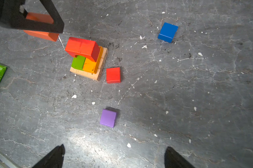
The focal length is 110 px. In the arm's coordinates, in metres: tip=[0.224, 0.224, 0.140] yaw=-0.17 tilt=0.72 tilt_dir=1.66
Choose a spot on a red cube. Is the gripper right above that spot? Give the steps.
Red cube: pixel (112, 75)
Where the gripper would land: (126, 131)
Offset right in the image ~ -0.023 m
Offset up in the image ~ 0.111 m
Image right, in the arm's axes = (cos(yaw), sin(yaw)) = (cos(-0.17), sin(-0.17)) = (0.986, -0.169)
Image up, in the arm's axes = (-sin(yaw), cos(yaw)) = (0.169, 0.986)
Move = offset right * image right + offset up * image up = -0.023 * (0.986, -0.169) + 0.111 * (0.169, 0.986) = (-0.004, 0.113) m
New position = tip + move = (0.224, 0.224) + (-0.004, 0.113) = (0.220, 0.337) m
Distance to move = sqrt((-0.004)**2 + 0.113**2) = 0.113 m
Lined up (within 0.02 m)? 0.113 >= 0.02, so no
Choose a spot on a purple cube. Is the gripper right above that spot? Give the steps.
Purple cube: pixel (108, 117)
Where the gripper would land: (126, 131)
Offset right in the image ~ -0.034 m
Offset up in the image ~ 0.027 m
Image right, in the arm's axes = (cos(yaw), sin(yaw)) = (cos(-0.17), sin(-0.17)) = (0.986, -0.169)
Image up, in the arm's axes = (-sin(yaw), cos(yaw)) = (0.169, 0.986)
Move = offset right * image right + offset up * image up = -0.034 * (0.986, -0.169) + 0.027 * (0.169, 0.986) = (-0.029, 0.032) m
New position = tip + move = (0.224, 0.224) + (-0.029, 0.032) = (0.195, 0.256) m
Distance to move = sqrt((-0.029)**2 + 0.032**2) = 0.043 m
Lined up (within 0.02 m)? 0.043 >= 0.02, so no
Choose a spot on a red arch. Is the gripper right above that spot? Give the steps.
Red arch: pixel (81, 47)
Where the gripper would land: (126, 131)
Offset right in the image ~ -0.076 m
Offset up in the image ~ 0.152 m
Image right, in the arm's axes = (cos(yaw), sin(yaw)) = (cos(-0.17), sin(-0.17)) = (0.986, -0.169)
Image up, in the arm's axes = (-sin(yaw), cos(yaw)) = (0.169, 0.986)
Move = offset right * image right + offset up * image up = -0.076 * (0.986, -0.169) + 0.152 * (0.169, 0.986) = (-0.049, 0.163) m
New position = tip + move = (0.224, 0.224) + (-0.049, 0.163) = (0.175, 0.387) m
Distance to move = sqrt((-0.049)**2 + 0.163**2) = 0.170 m
Lined up (within 0.02 m)? 0.170 >= 0.02, so no
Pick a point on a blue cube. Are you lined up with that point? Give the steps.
Blue cube: pixel (168, 32)
Where the gripper would land: (126, 131)
Offset right in the image ~ 0.094 m
Offset up in the image ~ 0.191 m
Image right, in the arm's axes = (cos(yaw), sin(yaw)) = (cos(-0.17), sin(-0.17)) = (0.986, -0.169)
Image up, in the arm's axes = (-sin(yaw), cos(yaw)) = (0.169, 0.986)
Move = offset right * image right + offset up * image up = 0.094 * (0.986, -0.169) + 0.191 * (0.169, 0.986) = (0.125, 0.172) m
New position = tip + move = (0.224, 0.224) + (0.125, 0.172) = (0.349, 0.396) m
Distance to move = sqrt(0.125**2 + 0.172**2) = 0.213 m
Lined up (within 0.02 m)? 0.213 >= 0.02, so no
